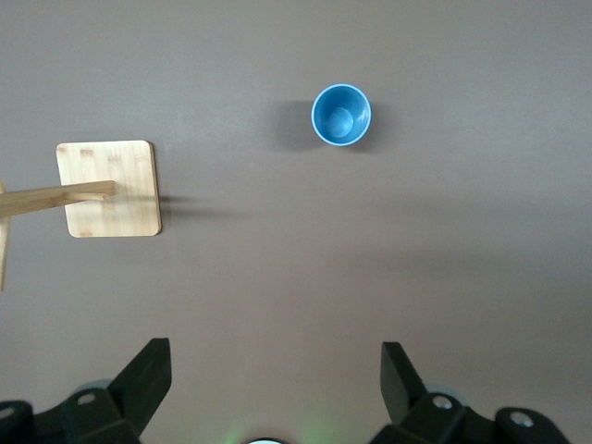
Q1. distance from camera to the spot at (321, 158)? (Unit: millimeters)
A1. ~594 millimeters

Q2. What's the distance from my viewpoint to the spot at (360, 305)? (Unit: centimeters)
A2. ~64.0 centimeters

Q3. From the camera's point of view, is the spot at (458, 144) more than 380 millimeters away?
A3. yes

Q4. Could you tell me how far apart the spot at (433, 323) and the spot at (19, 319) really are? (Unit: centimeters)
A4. ~76.7 centimeters

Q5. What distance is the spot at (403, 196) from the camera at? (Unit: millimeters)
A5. ~600 millimeters

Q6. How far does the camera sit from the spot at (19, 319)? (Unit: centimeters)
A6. ~66.9 centimeters

